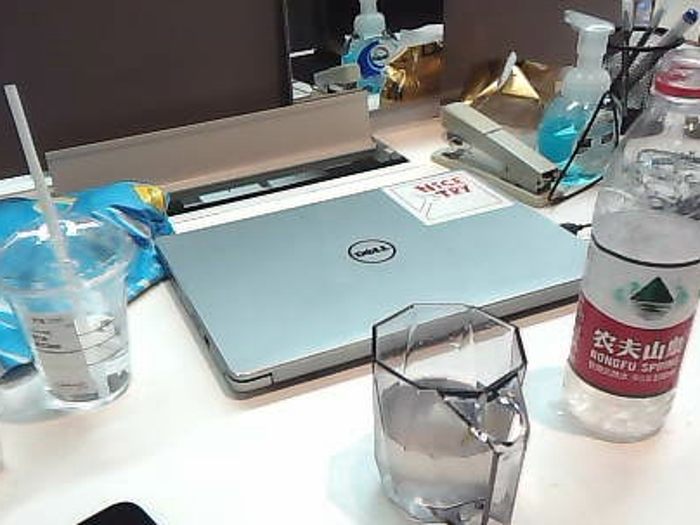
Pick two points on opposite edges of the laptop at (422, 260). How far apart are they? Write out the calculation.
True size ≈ 32.2 cm
Opposite edges: (189, 318), (556, 227)
Size in pixels = √((556 - 189)² + (318 - 227)²) = 378 px
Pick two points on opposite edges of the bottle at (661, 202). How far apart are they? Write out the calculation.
True size ≈ 22.6 cm
Opposite edges: (609, 437), (695, 50)
Size in pixels = √((695 - 609)² + (437 - 50)²) = 396 px
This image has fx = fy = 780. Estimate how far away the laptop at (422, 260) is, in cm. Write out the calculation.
Depth = focal length · true size / size in pixels = 780 · 32.2 / 378 = 66.4 cm
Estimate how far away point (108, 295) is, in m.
0.498
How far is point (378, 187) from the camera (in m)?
0.795
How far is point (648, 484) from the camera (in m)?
0.455
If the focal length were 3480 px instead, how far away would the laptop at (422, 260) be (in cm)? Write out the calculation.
Depth = focal length · true size / size in pixels = 3480 · 32.2 / 378 = 296.4 cm
